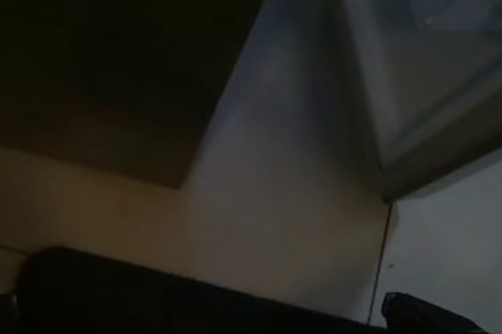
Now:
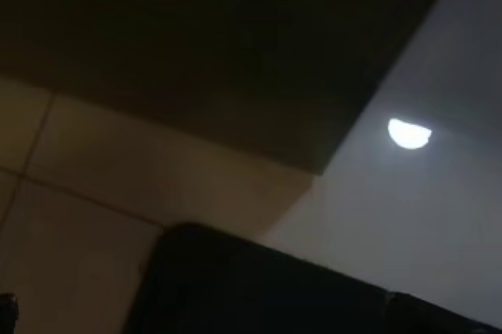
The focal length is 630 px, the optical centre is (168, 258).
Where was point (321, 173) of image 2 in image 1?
[179, 188]
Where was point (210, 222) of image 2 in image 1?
[75, 245]
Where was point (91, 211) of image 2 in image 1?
out of view
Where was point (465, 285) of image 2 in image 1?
[324, 284]
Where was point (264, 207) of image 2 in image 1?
[128, 225]
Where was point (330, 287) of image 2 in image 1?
[199, 298]
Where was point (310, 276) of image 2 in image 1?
[179, 290]
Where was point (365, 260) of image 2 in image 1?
[230, 269]
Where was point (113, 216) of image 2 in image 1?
out of view
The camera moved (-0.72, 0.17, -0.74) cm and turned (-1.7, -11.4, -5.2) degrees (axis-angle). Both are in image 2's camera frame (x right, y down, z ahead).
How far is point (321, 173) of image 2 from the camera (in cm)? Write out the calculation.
Same point in image 1: (179, 188)
Lens distortion: small
Without the rotation = (179, 188) rotated by (1.7, 11.4, 5.2) degrees = (314, 174)
Parallax in x = 314 - 321 = -7 px, too small to triangulate
Depth ≈ 67.6 cm
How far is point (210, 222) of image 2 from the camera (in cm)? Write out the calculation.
Same point in image 1: (75, 245)
Lens distortion: small
Without the rotation = (75, 245) rotated by (1.7, 11.4, 5.2) degrees = (203, 224)
Parallax in x = 203 - 210 = -7 px, too small to triangulate
Depth ≈ 69.5 cm
